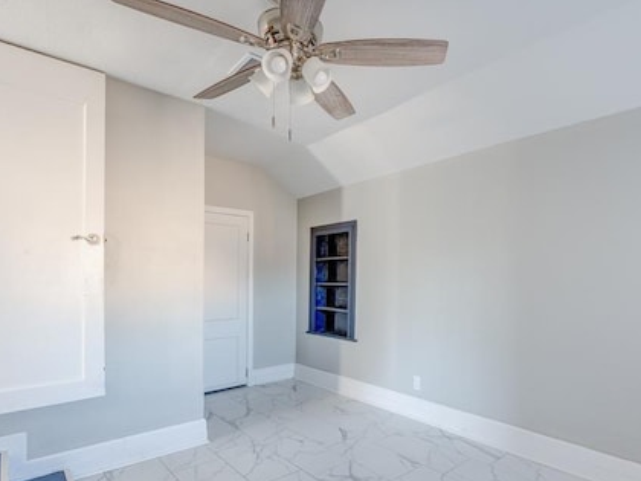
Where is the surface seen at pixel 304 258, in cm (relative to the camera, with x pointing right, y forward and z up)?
(-18, 501, -26)

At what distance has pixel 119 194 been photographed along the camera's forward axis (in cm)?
281

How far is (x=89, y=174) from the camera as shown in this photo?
100 inches

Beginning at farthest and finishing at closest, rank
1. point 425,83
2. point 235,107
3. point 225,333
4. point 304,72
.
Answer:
point 225,333 > point 235,107 > point 425,83 > point 304,72

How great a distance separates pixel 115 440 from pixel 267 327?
2.30 m

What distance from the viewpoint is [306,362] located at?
4.77 meters

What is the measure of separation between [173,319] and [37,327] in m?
0.81

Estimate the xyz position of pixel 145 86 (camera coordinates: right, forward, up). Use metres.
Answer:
(-1.21, 2.94, 1.06)

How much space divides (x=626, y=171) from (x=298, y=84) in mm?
2097

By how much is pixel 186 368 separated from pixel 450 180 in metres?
2.67

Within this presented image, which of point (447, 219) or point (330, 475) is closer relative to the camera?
point (330, 475)

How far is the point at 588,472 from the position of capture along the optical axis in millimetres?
2280

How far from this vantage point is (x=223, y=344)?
446cm

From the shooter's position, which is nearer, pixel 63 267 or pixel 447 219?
pixel 63 267

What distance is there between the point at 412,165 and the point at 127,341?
279cm

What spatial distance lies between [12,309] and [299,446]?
2039mm

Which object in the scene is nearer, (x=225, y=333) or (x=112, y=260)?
(x=112, y=260)

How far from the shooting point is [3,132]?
2.35 meters

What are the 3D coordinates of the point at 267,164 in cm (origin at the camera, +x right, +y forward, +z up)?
(-60, 476, 88)

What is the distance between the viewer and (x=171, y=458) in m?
2.72

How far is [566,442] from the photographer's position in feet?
7.94

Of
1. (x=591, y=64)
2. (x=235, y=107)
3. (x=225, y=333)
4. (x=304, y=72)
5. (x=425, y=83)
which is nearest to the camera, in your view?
(x=304, y=72)

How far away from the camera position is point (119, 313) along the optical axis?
2.73 metres
